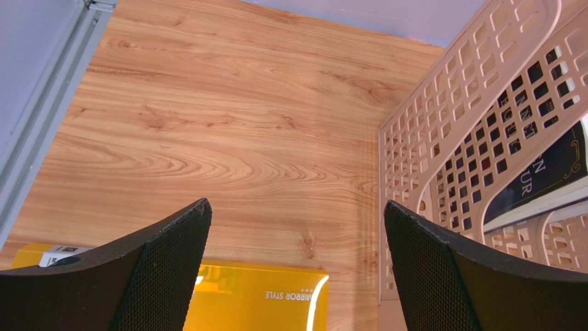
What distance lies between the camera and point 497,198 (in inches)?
12.74

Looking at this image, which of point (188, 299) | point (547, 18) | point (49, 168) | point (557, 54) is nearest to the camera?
point (188, 299)

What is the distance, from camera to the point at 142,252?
8.4cm

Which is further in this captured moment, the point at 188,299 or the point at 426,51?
the point at 426,51

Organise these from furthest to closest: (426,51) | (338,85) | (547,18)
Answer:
1. (426,51)
2. (338,85)
3. (547,18)

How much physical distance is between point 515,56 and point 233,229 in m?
0.32

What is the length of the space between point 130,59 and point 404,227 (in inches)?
18.04

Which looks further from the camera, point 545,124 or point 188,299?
point 545,124

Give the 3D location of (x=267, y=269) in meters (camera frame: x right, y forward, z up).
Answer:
(-0.034, 0.333, -0.113)

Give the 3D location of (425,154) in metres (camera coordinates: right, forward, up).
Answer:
(0.131, 0.304, 0.014)

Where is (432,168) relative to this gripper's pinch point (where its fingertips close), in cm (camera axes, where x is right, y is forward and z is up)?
(13.1, 14.1, 1.9)

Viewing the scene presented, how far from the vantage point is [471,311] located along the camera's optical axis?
74mm

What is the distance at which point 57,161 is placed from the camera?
34.9 cm

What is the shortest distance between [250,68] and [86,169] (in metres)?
0.27

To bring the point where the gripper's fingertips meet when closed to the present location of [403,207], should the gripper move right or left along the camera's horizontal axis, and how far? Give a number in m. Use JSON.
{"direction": "right", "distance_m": 0.046}

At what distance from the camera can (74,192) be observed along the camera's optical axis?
338 millimetres

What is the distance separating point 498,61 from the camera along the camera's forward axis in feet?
0.76

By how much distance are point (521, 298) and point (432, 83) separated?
0.29 meters

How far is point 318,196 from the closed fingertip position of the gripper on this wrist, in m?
0.25

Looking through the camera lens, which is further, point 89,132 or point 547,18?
point 89,132

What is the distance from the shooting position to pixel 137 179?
360 mm

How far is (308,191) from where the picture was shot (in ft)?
1.32

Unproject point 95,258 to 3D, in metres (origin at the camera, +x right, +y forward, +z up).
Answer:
(-0.052, 0.075, -0.023)

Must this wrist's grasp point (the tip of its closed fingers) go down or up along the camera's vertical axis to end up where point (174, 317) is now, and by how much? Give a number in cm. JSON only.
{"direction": "down", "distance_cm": 3.4}

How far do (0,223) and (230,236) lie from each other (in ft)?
0.79

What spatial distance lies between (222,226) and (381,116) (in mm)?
301

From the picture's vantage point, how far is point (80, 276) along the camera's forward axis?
0.06m
